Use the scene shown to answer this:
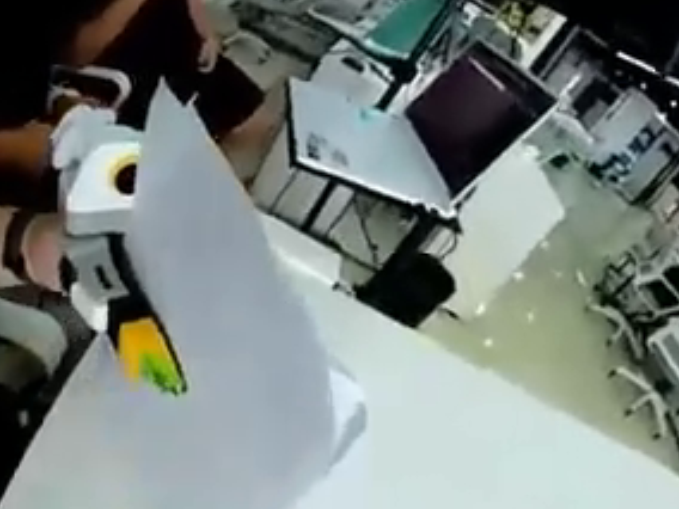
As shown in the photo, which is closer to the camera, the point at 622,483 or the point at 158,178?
the point at 158,178

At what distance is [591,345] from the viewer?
3.159 meters

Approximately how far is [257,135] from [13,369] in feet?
5.296

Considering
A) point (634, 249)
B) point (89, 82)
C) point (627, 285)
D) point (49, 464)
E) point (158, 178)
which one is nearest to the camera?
point (158, 178)

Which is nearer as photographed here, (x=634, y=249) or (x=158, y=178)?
(x=158, y=178)

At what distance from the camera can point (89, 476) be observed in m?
0.347

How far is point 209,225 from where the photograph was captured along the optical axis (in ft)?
0.727

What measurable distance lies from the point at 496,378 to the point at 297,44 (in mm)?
4199

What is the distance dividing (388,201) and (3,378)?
0.550m

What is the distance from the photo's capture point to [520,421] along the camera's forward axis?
2.308ft

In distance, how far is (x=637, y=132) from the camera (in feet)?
15.578

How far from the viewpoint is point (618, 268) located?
4318mm

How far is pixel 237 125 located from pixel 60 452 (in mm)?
1550

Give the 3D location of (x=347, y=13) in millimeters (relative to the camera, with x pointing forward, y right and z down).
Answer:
(4492, 51, -2359)

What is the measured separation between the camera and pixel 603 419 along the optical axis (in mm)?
2494

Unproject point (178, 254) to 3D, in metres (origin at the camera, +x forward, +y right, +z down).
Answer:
(0.247, -0.082, -0.002)

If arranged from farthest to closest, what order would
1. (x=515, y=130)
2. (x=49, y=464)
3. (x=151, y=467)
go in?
(x=515, y=130), (x=151, y=467), (x=49, y=464)

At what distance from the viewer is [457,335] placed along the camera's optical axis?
235.5cm

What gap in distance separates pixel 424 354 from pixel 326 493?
11.87 inches

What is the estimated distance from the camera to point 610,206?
15.862 ft

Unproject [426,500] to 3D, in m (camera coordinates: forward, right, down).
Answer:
(0.502, 0.096, 0.270)

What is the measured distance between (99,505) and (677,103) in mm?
5919

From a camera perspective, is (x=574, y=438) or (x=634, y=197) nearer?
(x=574, y=438)
